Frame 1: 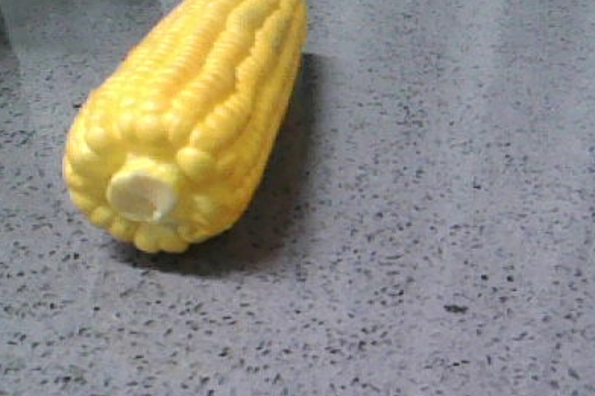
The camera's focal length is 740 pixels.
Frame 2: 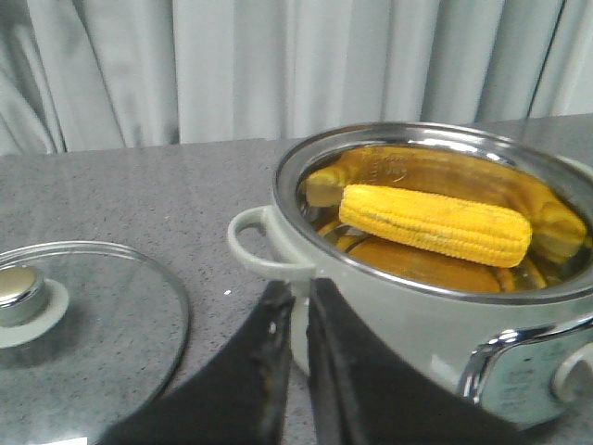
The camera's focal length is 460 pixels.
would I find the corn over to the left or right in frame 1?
left

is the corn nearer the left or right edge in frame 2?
right

